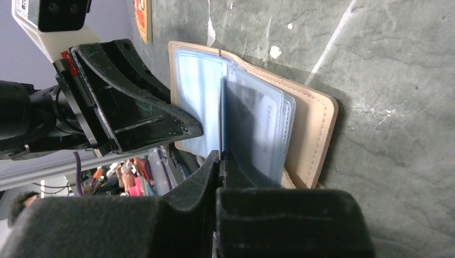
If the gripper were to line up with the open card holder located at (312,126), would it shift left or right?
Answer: Right for the open card holder located at (312,126).
